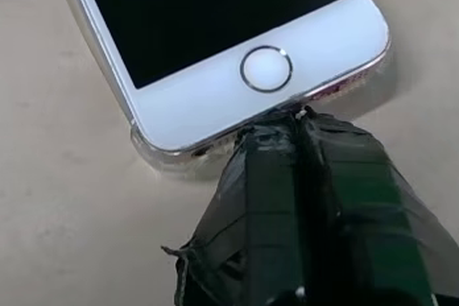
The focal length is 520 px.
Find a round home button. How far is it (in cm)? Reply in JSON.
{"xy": [267, 65], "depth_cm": 10.8}
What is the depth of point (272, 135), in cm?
9.4
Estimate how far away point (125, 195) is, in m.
0.105
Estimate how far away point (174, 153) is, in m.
0.103
